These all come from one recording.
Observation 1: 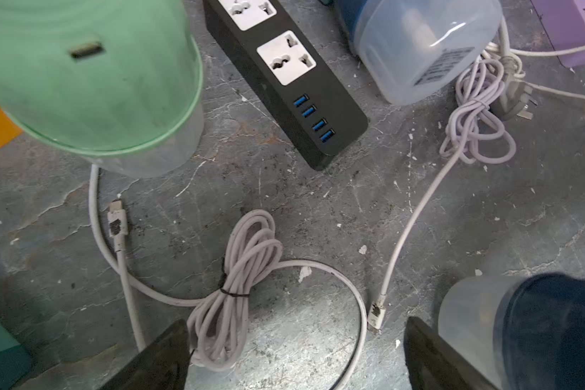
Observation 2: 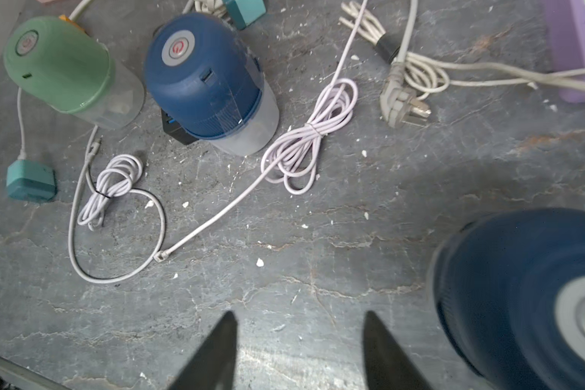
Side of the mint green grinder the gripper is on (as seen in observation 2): right
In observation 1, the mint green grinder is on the left.
